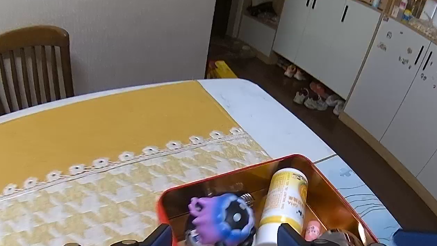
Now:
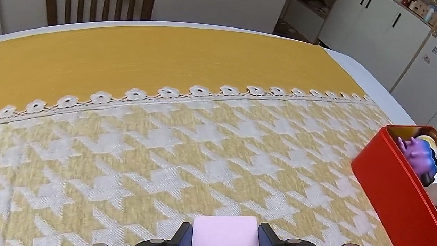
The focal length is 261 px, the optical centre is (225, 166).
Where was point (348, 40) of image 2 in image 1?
[301, 46]
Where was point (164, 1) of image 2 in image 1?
[91, 57]
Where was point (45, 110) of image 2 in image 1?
out of view
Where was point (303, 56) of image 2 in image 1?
[162, 104]
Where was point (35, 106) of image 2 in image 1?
out of view
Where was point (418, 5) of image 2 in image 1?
out of view
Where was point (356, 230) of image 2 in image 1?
out of view
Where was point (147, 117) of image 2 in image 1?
out of view
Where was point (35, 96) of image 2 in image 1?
out of view
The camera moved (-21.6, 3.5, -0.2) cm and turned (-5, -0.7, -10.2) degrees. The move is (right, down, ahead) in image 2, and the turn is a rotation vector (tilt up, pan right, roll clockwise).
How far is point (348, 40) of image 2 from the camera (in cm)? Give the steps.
In image 1: (301, 46)
Lens distortion: too large to triangulate
Depth ≈ 197.5 cm
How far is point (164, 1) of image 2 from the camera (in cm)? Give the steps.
In image 1: (91, 57)
Lens distortion: too large to triangulate
Depth ≈ 87.7 cm
